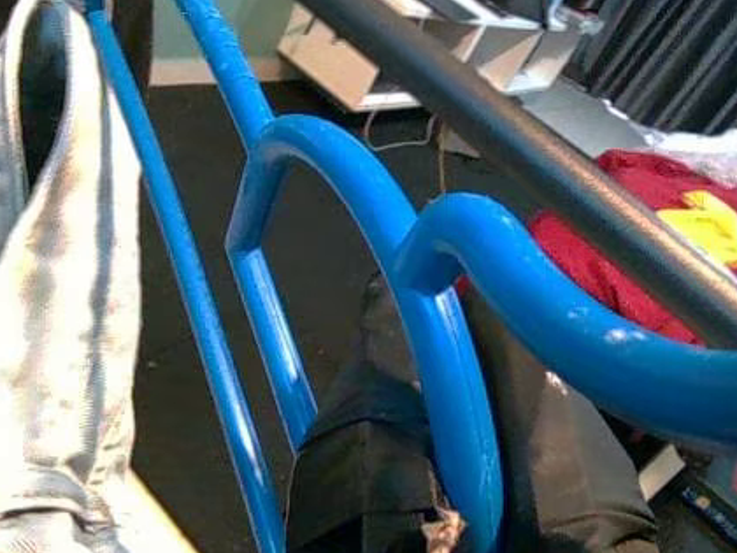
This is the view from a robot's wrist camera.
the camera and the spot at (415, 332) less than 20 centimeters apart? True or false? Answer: True.
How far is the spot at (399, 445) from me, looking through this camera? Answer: The spot at (399, 445) sits about 6.6 centimeters away.
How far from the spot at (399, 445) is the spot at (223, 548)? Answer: That's roughly 101.3 centimeters.
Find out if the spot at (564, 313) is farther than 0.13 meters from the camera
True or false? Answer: False.
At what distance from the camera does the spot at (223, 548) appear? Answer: Looks like 99.3 centimeters.
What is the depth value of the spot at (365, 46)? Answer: Roughly 19.7 centimeters.
